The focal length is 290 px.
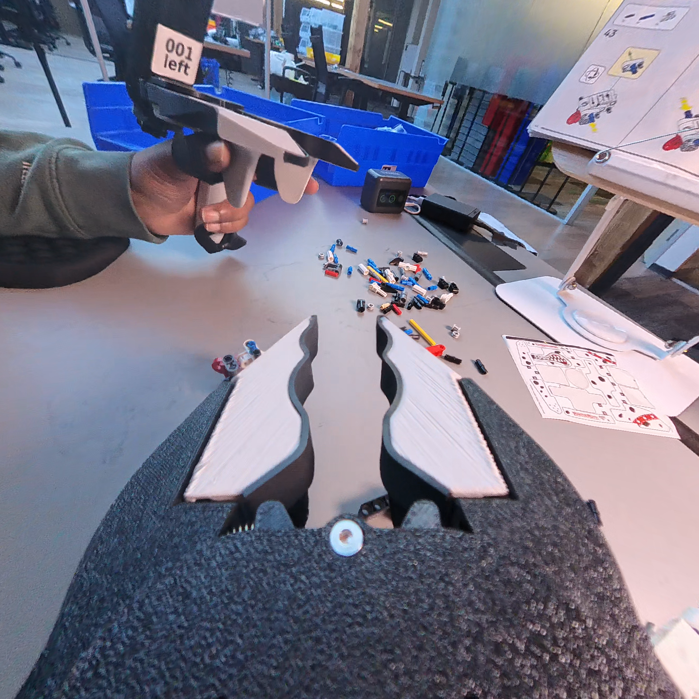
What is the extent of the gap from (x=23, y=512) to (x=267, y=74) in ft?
8.73

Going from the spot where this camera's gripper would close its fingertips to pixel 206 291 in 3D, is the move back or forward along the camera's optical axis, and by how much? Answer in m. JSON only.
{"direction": "forward", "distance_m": 0.134}

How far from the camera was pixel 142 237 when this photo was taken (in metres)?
0.29

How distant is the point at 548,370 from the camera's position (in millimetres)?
294

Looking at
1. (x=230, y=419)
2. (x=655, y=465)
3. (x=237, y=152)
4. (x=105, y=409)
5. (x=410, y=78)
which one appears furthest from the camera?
(x=410, y=78)

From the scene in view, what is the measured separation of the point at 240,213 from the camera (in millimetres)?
280

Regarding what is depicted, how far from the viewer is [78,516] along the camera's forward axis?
0.15 m

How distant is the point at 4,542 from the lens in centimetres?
13.4

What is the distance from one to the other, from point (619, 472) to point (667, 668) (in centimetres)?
18.7

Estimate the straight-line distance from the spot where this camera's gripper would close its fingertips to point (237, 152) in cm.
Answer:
15.7

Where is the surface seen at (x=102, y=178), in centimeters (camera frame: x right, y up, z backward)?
(-21.9, 15.2, -26.0)

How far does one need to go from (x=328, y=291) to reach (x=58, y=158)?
0.26 meters

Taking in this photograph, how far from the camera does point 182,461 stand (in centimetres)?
6.9

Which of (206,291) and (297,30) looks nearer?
(206,291)

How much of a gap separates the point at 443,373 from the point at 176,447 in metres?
0.08

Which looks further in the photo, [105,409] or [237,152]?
[237,152]

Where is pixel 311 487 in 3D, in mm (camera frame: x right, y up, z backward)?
(-23, -83, -177)

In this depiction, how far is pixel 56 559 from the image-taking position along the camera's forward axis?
0.438 ft

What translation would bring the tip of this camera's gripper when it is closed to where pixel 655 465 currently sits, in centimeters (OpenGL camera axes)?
(24.8, -10.9, -8.6)

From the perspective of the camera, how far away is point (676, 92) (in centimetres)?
26.0

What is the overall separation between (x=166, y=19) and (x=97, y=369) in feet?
0.83

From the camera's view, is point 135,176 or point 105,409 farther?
point 135,176

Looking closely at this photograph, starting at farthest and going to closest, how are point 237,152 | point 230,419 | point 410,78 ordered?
point 410,78 > point 237,152 > point 230,419

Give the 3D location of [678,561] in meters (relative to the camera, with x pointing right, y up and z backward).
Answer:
(0.208, -0.134, -0.185)

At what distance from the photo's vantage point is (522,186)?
4096 millimetres

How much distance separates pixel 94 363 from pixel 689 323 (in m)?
3.29

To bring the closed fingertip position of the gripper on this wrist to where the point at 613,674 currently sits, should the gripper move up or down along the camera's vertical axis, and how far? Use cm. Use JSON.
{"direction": "down", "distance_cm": 5.7}
